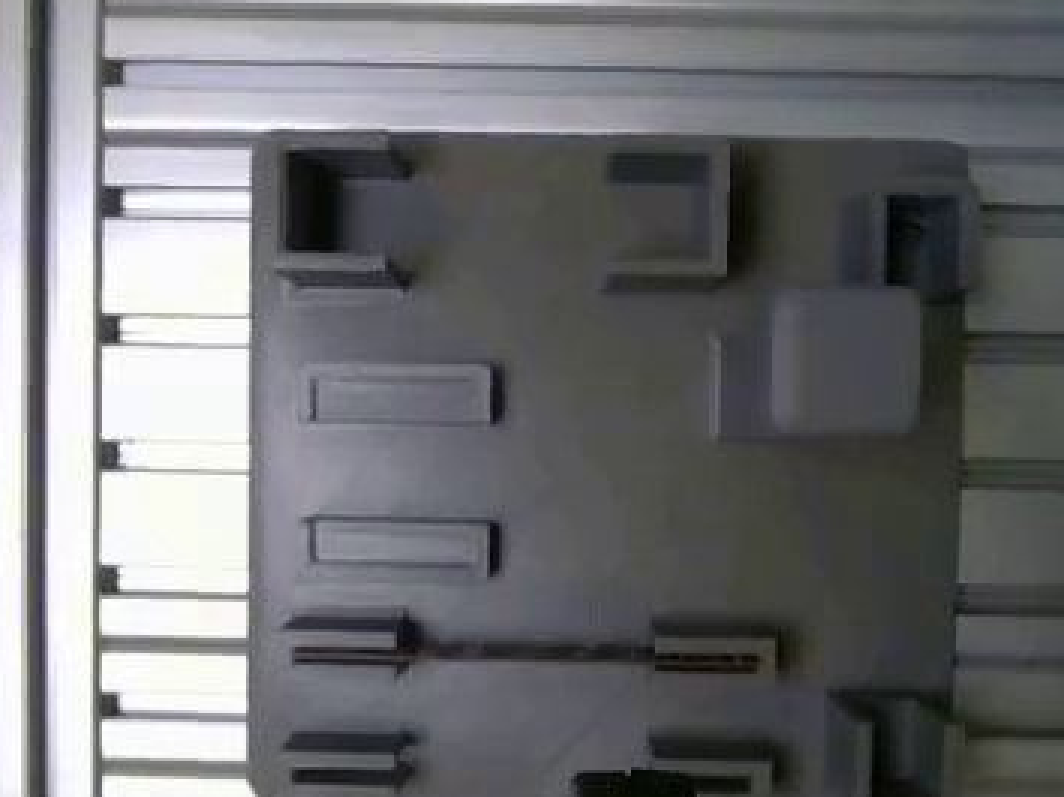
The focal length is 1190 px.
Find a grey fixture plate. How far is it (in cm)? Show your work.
Position in the image: (596, 485)
Edges: (253, 463), (959, 483)
Span in the image = sqrt((959 - 253)^2 + (483 - 463)^2) = 706 px
Real span: about 21.6 cm
Distance = focal length * real span / span in the image = 1190 * 21.6 / 706 = 36.4 cm
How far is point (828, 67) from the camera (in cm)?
36.0
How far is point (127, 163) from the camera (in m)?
0.367
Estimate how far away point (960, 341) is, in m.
0.362
